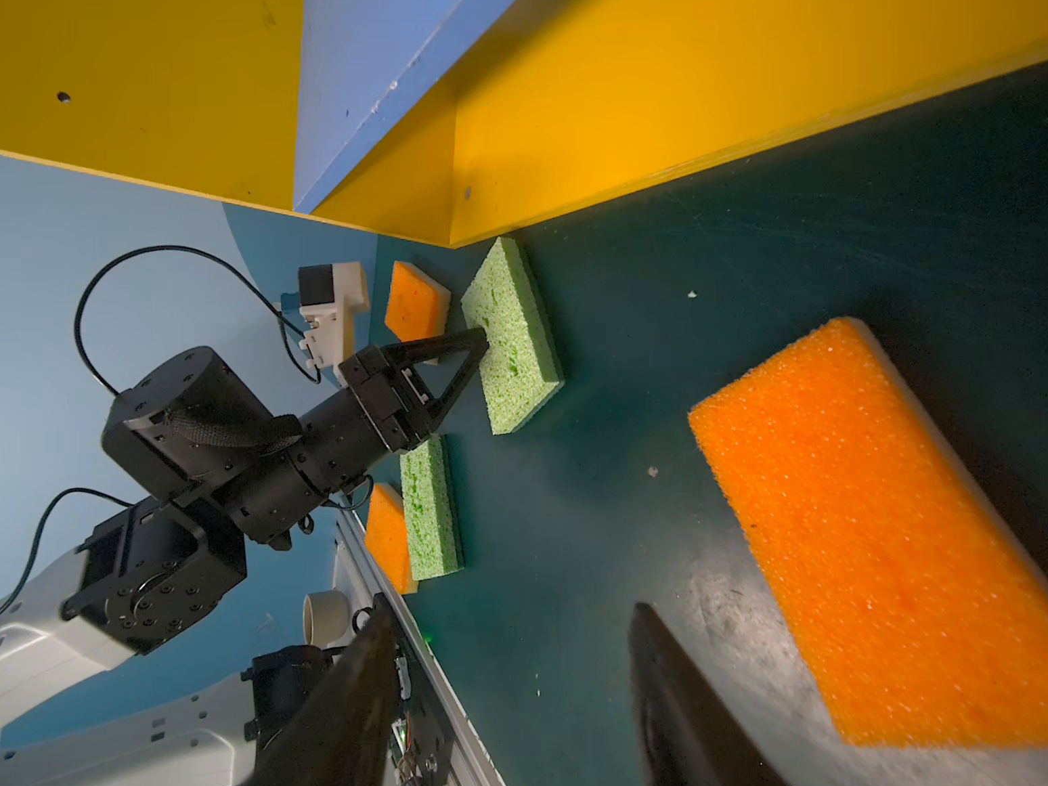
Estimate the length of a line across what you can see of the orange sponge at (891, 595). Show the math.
Physical size ≈ 7.1 cm
Edge pixels: (804, 659), (999, 518)
Size in the image = sqrt((999 - 804)^2 + (659 - 518)^2) = 241 px
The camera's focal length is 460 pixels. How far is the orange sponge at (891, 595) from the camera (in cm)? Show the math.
Depth = focal length * physical size / size in the image = 460 * 7.1 / 241 = 13.6 cm
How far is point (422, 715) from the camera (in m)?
0.432
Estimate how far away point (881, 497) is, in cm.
14.3
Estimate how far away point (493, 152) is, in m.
0.358
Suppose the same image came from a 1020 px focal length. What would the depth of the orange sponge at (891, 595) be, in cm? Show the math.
Depth = focal length * physical size / size in the image = 1020 * 7.1 / 241 = 30.0 cm
